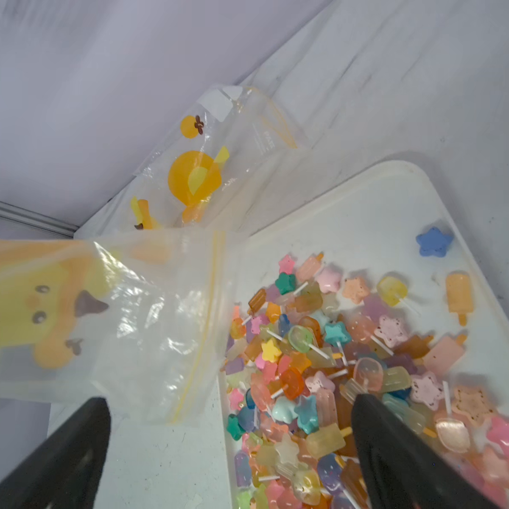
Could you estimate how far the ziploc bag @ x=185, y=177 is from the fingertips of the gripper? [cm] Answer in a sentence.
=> The separation between the fingertips and the ziploc bag @ x=185, y=177 measures 36.7cm.
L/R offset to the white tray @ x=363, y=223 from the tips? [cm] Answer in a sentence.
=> The sideways correction needed to align the end effector with the white tray is 13.2cm to the right.
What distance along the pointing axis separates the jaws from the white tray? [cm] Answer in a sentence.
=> The forward distance from the fingertips along the approach axis to the white tray is 19.8cm.
